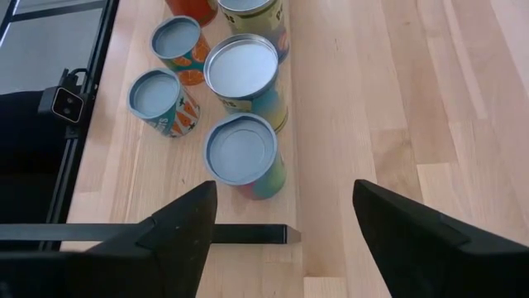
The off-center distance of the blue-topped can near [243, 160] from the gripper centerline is 2.9 cm left.
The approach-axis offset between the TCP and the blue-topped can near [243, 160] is 11.4 cm.
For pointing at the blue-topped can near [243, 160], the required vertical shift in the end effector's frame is down.
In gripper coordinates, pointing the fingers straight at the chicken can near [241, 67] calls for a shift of 3.2 cm left and 4.0 cm up.
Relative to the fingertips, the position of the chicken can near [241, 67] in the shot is higher.
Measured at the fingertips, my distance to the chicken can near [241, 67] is 16.4 cm.
